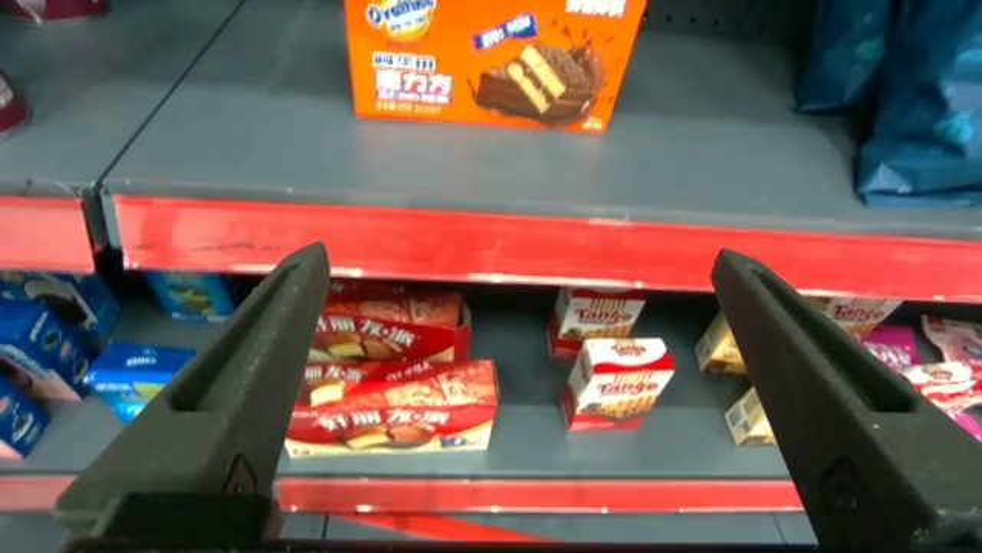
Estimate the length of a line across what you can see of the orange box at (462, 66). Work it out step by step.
Physical size ≈ 17.8 cm
Edge pixels: (350, 66), (626, 66)
Apparent size = 626 − 350 = 276 px
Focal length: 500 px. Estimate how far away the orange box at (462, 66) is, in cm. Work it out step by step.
Distance = focal length × physical size / apparent size = 500 × 17.8 / 276 = 32.2 cm
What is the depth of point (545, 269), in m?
0.314
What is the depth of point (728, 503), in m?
0.663
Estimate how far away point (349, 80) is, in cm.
38.3
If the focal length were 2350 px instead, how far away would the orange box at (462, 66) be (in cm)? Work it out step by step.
Distance = focal length × physical size / apparent size = 2350 × 17.8 / 276 = 151.6 cm
